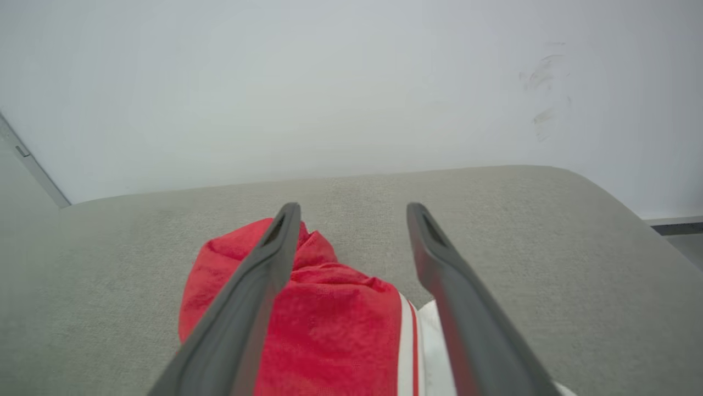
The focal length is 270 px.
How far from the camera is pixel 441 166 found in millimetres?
650

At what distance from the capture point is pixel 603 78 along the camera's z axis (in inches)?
20.22

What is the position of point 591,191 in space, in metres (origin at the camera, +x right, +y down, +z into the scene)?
(0.351, -0.004, 0.377)

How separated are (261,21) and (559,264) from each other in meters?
0.630

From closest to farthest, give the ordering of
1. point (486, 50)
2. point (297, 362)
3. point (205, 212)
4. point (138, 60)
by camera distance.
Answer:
point (297, 362), point (205, 212), point (486, 50), point (138, 60)

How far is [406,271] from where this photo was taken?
280 millimetres

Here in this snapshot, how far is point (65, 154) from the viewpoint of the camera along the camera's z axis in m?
0.752

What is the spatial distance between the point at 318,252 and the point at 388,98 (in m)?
0.442

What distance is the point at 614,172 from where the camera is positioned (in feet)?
2.005

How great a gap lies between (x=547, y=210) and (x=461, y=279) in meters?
0.349

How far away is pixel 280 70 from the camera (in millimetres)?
573

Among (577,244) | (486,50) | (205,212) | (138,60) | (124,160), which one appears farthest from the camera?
(124,160)

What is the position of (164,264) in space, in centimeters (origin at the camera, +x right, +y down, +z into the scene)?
(-23.7, 9.0, 33.7)

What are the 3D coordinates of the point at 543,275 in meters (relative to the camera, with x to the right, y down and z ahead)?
(0.192, 0.080, 0.260)

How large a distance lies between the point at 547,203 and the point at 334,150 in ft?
1.459

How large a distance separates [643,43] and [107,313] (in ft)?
3.108

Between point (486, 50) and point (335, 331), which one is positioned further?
point (486, 50)

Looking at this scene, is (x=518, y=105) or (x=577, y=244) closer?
(x=577, y=244)

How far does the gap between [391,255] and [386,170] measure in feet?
1.294

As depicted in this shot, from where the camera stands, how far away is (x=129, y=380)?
0.224 metres

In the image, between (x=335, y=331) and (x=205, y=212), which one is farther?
(x=205, y=212)

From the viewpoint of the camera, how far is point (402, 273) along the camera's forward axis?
0.278 metres

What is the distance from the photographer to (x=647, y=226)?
305 mm
